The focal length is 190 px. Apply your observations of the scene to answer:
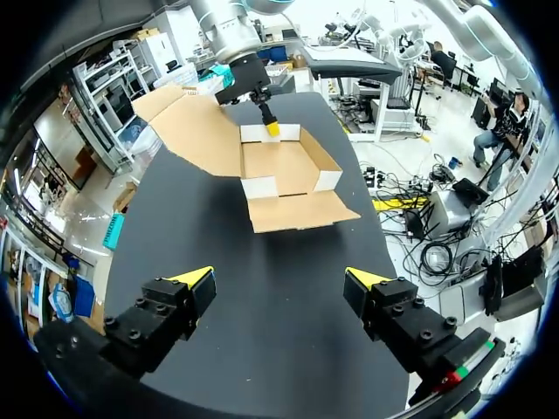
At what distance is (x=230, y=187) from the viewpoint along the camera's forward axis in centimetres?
40.7

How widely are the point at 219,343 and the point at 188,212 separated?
0.288 metres

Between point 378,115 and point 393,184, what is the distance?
624 millimetres

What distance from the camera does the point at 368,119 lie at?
161.1 cm

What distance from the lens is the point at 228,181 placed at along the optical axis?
1.377 ft

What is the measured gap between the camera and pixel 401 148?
1.447m

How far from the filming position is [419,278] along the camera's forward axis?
73.7 centimetres

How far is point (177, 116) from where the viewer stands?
19.4cm

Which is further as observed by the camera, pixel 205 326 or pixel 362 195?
pixel 362 195

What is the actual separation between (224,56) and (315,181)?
291 millimetres

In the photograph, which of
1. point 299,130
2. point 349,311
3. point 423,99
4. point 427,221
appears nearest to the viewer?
point 349,311

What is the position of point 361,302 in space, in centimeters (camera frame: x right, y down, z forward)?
(4.3, 5.2, 8.2)

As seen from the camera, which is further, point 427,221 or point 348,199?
point 427,221

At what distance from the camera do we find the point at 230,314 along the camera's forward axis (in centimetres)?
25.3

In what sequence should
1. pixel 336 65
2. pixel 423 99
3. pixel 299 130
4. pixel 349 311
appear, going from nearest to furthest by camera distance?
pixel 349 311 → pixel 299 130 → pixel 336 65 → pixel 423 99

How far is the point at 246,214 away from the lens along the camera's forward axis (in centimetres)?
35.9

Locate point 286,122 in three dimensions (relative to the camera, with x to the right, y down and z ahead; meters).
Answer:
(0.015, -0.253, 0.527)

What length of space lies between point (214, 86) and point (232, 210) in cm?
116.7

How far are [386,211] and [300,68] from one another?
3.811 metres

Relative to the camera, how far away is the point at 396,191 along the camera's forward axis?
1174 mm

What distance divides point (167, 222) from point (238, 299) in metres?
0.261

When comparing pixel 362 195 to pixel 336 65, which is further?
pixel 336 65

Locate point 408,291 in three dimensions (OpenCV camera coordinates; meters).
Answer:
(0.059, 0.040, 0.063)
